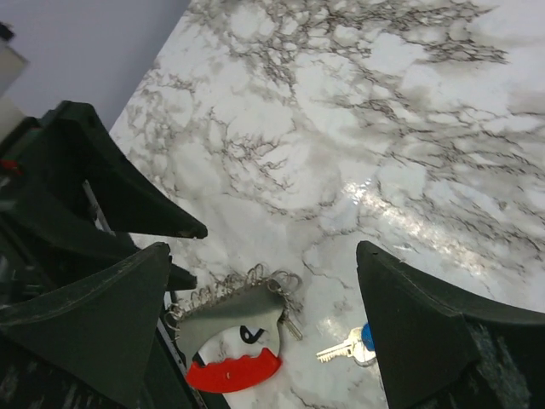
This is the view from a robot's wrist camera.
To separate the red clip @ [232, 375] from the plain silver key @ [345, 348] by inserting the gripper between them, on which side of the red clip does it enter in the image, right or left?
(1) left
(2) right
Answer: (2) right
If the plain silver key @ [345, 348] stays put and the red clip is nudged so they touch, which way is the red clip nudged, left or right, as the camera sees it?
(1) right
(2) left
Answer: (1) right
